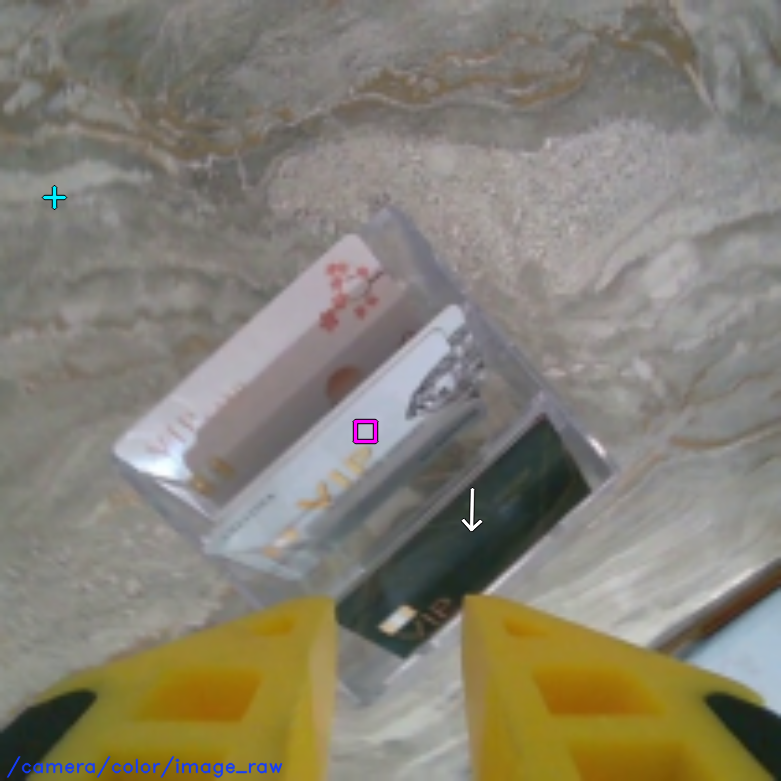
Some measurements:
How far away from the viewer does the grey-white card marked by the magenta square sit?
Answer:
Approx. 17.7 cm
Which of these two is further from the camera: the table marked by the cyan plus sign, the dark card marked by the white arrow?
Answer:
The table
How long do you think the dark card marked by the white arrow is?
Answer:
Approx. 8.4 cm
